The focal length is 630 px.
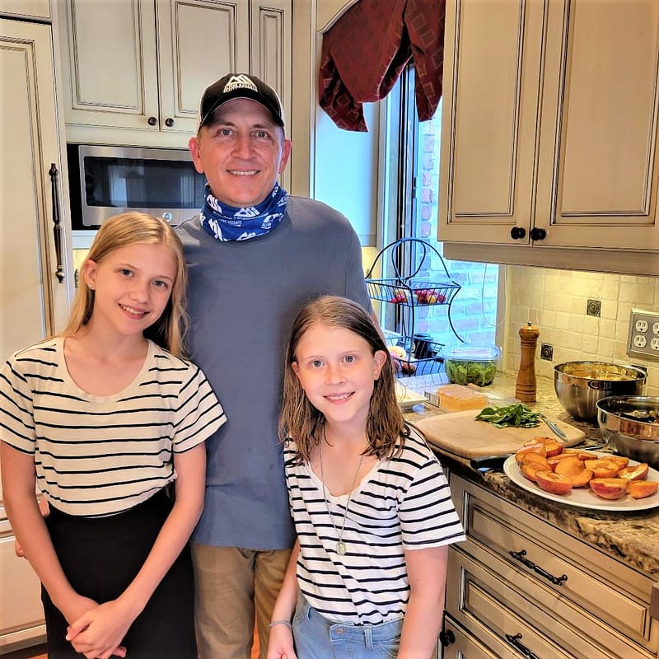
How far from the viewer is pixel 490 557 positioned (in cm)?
143

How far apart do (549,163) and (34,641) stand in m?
2.35

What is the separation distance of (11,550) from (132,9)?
80.0 inches

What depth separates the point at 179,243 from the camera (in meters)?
1.31

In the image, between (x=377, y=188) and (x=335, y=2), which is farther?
(x=377, y=188)

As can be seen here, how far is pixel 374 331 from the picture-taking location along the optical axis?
1247mm

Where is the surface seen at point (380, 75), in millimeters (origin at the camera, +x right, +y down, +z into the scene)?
(199, -984, 2441)

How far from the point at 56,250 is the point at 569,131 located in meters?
1.64

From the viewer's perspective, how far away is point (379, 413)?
4.09 ft

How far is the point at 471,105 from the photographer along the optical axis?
1740mm

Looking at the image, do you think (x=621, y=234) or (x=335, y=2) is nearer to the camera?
(x=621, y=234)

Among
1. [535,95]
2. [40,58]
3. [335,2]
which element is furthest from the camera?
[335,2]

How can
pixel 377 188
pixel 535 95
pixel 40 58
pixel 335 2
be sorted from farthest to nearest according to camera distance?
pixel 377 188 > pixel 335 2 > pixel 40 58 > pixel 535 95

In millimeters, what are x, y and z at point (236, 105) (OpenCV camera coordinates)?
(-196, -476, 1336)

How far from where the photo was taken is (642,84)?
1.30 metres

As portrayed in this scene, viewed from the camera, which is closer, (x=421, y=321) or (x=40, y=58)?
(x=40, y=58)

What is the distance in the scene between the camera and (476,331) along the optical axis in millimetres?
2783

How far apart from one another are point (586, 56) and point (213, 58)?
1.64m

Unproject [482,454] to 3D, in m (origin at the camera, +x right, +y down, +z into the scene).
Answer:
(0.35, 0.29, 1.46)

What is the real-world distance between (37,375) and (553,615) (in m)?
1.13

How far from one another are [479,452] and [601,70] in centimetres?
89

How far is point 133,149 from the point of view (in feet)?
8.02

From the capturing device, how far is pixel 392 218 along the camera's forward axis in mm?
3033
